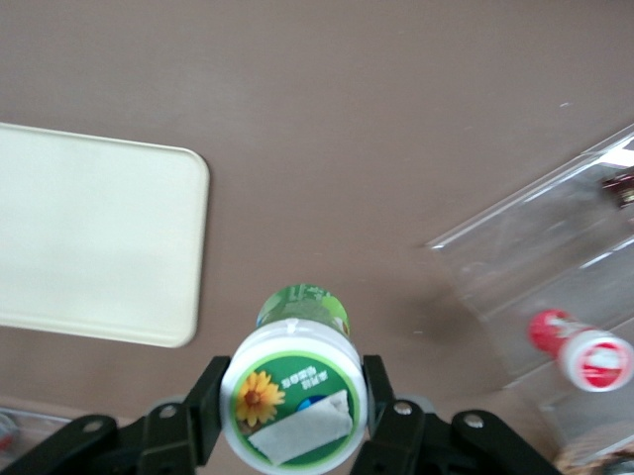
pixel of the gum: (296, 386)
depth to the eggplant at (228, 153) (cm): Not in the image.
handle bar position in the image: No handle bar visible.
